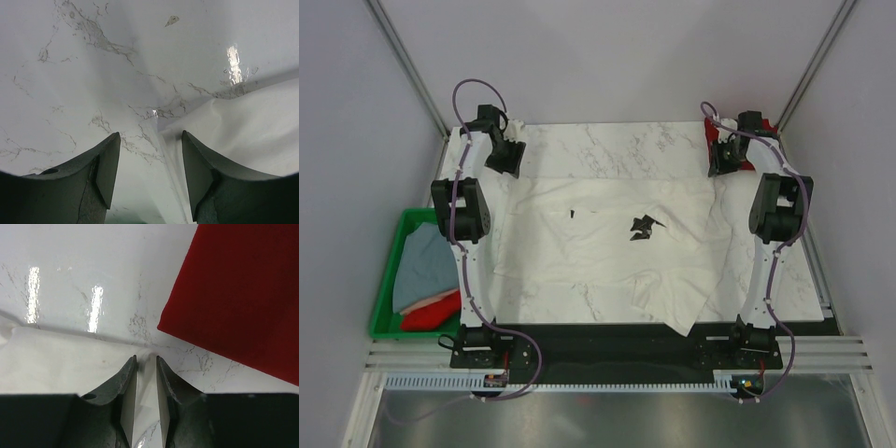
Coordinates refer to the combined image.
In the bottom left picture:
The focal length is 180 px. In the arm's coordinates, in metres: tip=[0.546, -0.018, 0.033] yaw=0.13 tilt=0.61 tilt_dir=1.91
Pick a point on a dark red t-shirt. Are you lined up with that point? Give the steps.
Dark red t-shirt: at (243, 294)
Going straight down, the gripper lands at: (149, 354)
Gap right in the image ≈ 0.065 m
Gap up in the image ≈ 0.054 m
Image right, in the arm's axes = (cos(yaw), sin(yaw)) = (cos(0.13), sin(0.13)) = (0.992, 0.130)
Image up, in the arm's axes = (-sin(yaw), cos(yaw)) = (-0.130, 0.992)
Move = gap right × image right + gap up × image up = 0.065 × (0.992, 0.130) + 0.054 × (-0.130, 0.992) = (0.057, 0.062) m
Target = tip + move = (0.546, -0.018) + (0.057, 0.062) = (0.603, 0.044) m
Length of the move = √(0.057² + 0.062²) = 0.084 m
Lined up (within 0.02 m)? 0.084 ≥ 0.02, so no
